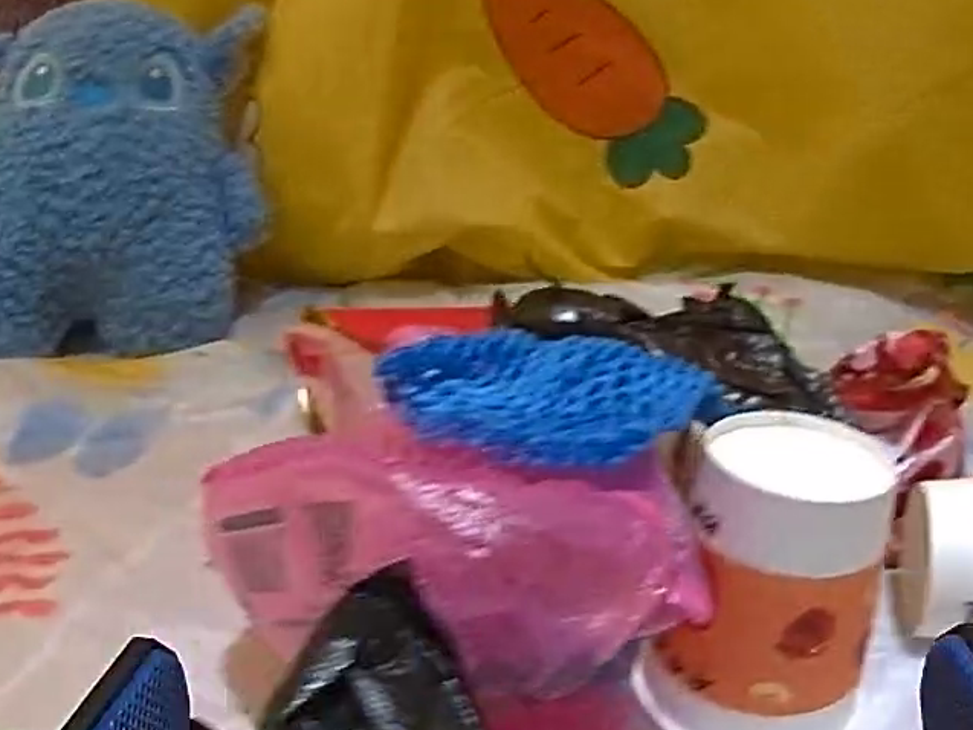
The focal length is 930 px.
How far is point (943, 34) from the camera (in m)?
0.438
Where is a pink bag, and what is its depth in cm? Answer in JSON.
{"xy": [546, 573], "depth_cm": 17.1}
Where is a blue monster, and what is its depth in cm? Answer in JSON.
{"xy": [95, 200], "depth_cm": 42.0}
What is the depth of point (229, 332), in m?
0.481
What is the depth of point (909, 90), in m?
0.459
